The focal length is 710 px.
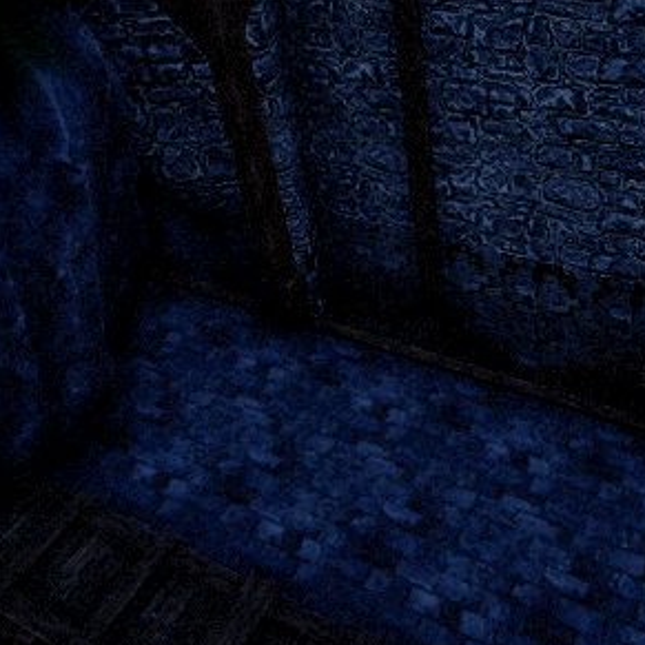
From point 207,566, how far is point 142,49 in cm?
621

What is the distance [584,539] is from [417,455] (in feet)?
5.53

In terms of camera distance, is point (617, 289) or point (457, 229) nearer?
point (617, 289)

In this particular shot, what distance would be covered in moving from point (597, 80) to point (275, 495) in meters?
5.85

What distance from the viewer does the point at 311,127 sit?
11.2m

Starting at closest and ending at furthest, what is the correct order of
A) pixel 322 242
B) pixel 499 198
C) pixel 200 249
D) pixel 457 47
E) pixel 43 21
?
pixel 43 21 → pixel 457 47 → pixel 499 198 → pixel 200 249 → pixel 322 242

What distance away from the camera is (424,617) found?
6002 mm

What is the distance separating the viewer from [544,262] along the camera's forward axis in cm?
1031

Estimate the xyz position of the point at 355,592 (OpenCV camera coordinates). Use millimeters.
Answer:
(337, 2077, 6270)

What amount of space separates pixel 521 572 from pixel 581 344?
571 cm

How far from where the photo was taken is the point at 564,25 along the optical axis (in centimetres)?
773

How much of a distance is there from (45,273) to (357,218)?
18.9ft

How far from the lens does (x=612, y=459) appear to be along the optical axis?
6.58 m

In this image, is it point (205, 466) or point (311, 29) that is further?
point (311, 29)

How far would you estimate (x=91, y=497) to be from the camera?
7.41 m

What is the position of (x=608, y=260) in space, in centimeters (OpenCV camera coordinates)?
(407, -86, 962)

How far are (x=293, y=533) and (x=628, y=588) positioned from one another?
9.24ft

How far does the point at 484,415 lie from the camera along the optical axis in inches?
285

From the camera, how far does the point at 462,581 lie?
6122mm

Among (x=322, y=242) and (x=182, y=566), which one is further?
(x=322, y=242)

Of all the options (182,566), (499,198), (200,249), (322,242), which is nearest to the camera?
(182,566)

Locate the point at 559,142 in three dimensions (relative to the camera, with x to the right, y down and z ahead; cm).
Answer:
(315, -237, 883)

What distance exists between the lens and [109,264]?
26.7 ft
